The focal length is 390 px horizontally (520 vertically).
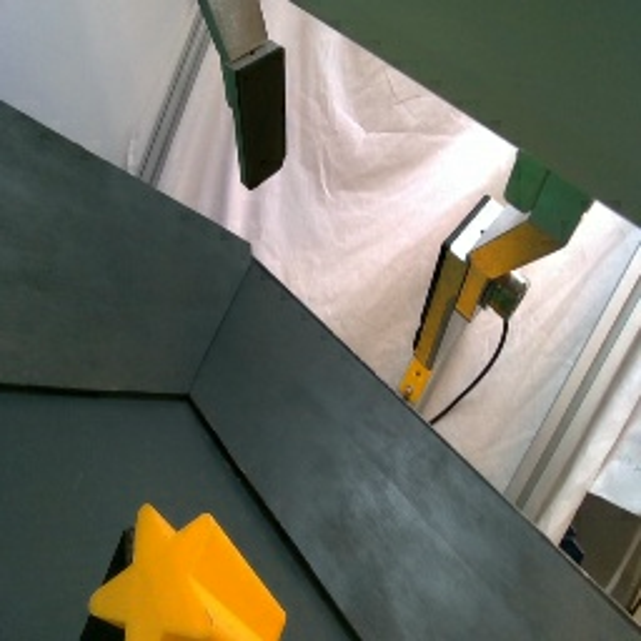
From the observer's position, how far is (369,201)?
712 millimetres

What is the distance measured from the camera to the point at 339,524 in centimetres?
42.9

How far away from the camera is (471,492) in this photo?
1.472 ft

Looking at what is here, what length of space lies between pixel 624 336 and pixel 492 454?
19.2 centimetres

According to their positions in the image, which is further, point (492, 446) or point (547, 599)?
point (492, 446)

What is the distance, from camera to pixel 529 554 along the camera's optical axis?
0.41 m

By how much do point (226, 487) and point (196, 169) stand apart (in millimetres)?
669

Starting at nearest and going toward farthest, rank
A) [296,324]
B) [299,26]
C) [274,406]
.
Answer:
[274,406], [296,324], [299,26]

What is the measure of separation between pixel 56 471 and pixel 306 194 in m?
0.58

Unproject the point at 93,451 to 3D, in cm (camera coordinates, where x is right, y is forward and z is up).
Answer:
(-20.4, 36.3, -9.0)

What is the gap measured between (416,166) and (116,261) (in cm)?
48.7

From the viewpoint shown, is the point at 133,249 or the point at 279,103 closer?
the point at 279,103

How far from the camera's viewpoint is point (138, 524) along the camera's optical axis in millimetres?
170

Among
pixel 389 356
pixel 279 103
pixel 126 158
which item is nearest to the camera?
pixel 279 103

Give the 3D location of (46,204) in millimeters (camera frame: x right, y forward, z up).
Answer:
(-272, 396, 91)

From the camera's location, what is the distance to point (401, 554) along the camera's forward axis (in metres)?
0.41

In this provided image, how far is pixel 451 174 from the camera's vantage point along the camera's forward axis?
2.078 feet

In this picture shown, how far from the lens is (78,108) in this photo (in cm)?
86.6

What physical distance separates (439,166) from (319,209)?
0.23 m

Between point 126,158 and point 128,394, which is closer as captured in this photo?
point 128,394

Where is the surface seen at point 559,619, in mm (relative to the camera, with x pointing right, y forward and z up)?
(241, 379, -218)

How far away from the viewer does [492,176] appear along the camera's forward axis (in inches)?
23.54

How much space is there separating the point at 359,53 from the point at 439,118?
20.8cm
